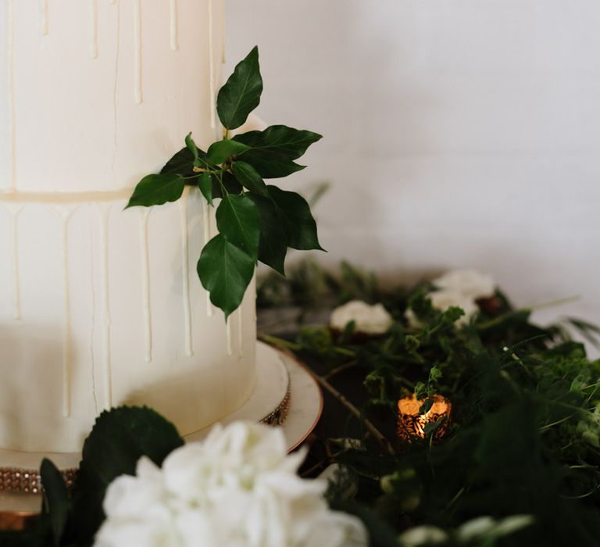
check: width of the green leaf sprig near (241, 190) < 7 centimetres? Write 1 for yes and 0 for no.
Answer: 0
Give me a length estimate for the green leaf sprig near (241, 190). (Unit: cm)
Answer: 19.0 centimetres
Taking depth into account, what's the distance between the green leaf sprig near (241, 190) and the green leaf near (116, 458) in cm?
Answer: 20.3 centimetres
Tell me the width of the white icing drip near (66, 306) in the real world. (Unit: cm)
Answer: 0.4 centimetres
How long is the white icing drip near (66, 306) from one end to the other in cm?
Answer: 14.4 centimetres
